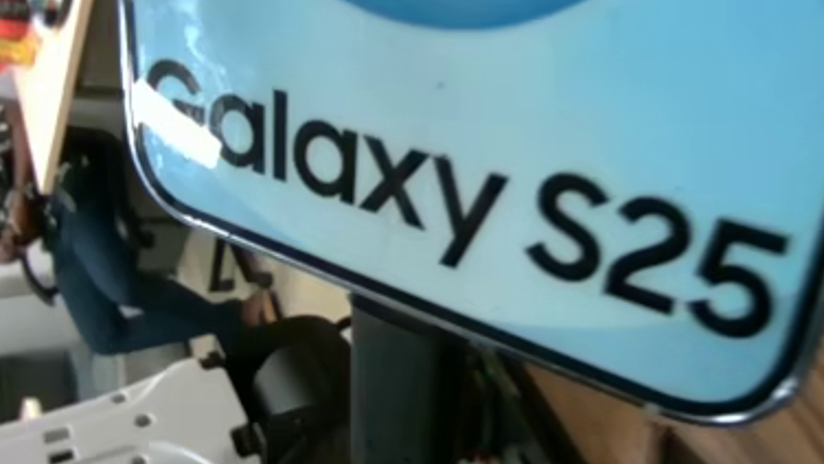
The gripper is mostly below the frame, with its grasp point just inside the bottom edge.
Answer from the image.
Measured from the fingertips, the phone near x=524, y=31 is 2.5 inches away.
